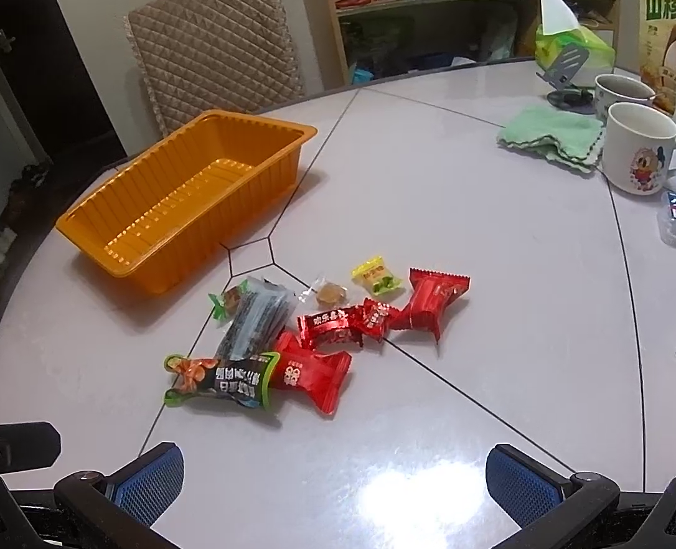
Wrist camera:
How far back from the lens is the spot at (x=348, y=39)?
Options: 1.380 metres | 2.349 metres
1.380 metres
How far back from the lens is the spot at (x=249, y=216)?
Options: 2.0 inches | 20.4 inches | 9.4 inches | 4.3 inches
20.4 inches
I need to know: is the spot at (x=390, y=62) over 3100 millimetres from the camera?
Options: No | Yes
No
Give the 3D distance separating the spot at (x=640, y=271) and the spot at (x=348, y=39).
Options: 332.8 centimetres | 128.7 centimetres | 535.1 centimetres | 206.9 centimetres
128.7 centimetres
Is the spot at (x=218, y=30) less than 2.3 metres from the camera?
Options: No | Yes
Yes
